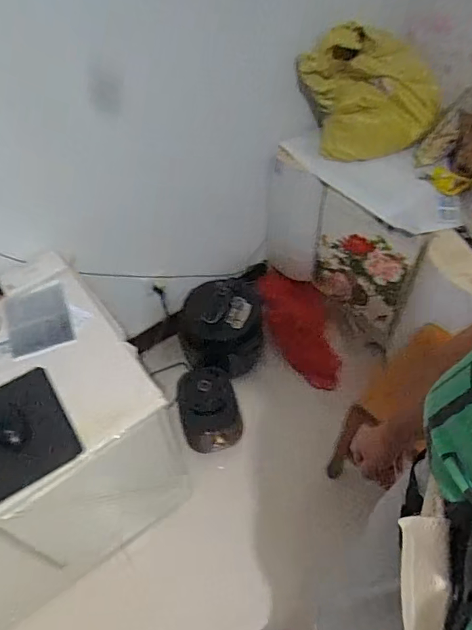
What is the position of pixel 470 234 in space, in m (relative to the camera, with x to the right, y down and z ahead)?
(0.576, -0.197, 1.167)

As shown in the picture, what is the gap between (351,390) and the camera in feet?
5.41

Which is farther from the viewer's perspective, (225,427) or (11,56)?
(225,427)

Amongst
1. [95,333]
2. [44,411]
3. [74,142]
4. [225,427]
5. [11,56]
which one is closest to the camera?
[11,56]

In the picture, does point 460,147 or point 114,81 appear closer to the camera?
point 114,81

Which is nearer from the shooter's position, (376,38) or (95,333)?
(95,333)

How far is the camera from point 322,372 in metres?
1.66

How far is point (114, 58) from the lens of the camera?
911 millimetres

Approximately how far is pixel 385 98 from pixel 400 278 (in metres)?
0.49

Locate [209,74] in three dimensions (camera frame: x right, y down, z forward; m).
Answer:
(-0.063, -0.560, 1.087)

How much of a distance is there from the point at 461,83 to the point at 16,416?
1484 mm

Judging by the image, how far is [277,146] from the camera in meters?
1.43

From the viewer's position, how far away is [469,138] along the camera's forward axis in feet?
4.11

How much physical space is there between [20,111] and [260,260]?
0.98 m

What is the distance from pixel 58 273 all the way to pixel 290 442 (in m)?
0.97

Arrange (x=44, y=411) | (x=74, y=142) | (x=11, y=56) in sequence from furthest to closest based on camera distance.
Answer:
(x=74, y=142) → (x=44, y=411) → (x=11, y=56)

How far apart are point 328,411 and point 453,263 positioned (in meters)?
0.74

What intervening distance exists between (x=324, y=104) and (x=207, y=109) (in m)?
0.34

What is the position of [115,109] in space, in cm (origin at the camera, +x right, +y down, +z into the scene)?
(-29.2, -49.6, 111.8)

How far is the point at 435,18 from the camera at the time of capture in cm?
125.5

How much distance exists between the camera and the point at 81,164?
126.1cm

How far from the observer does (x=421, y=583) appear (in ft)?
0.97

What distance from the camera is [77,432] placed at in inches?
36.54
